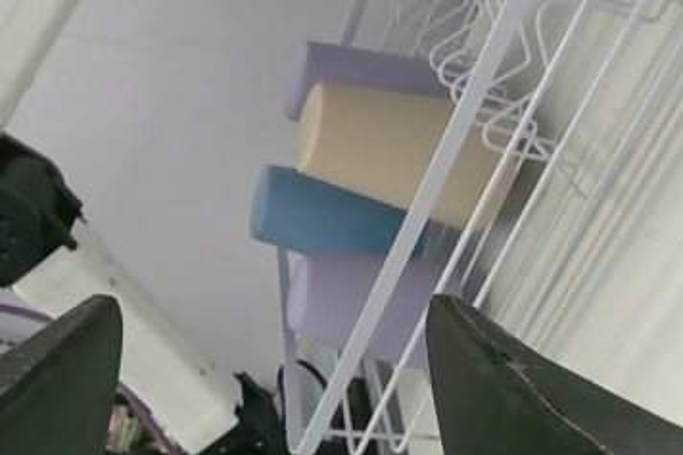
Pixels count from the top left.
Input: Can you tell me which way the gripper should slide sideways to avoid the beige cup at (371, 141)?
Options: left | right
Output: left
Input: Based on the image, should the gripper go left or right to approach the blue cup at (302, 214)?
Options: right | left
Output: right
Input: With respect to the beige cup at (371, 141), does the blue cup at (302, 214) appear down or up in the frame?
Options: down | up
Output: down
